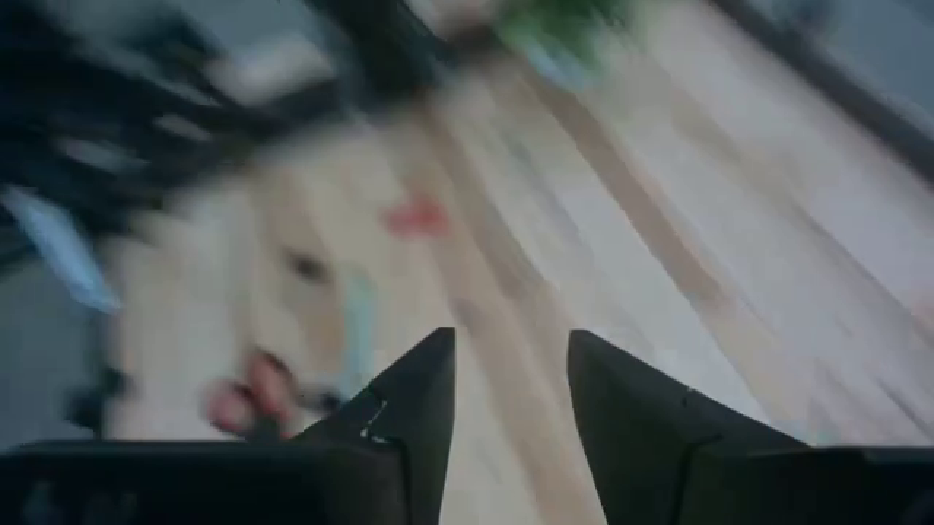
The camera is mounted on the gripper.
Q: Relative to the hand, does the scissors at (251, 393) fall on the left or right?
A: Should be left.
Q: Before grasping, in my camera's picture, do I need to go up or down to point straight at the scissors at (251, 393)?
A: Down in the wrist-cam view.
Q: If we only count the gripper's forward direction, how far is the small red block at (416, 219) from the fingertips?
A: It's 13.9 inches.
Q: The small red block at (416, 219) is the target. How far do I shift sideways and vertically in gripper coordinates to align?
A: It's 2.5 inches to the left and 2.6 inches down.
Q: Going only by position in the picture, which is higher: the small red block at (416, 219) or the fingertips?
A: In the picture, the small red block at (416, 219) appears higher than the fingertips.
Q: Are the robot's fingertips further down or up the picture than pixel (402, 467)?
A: The robot's fingertips are further up in the picture.
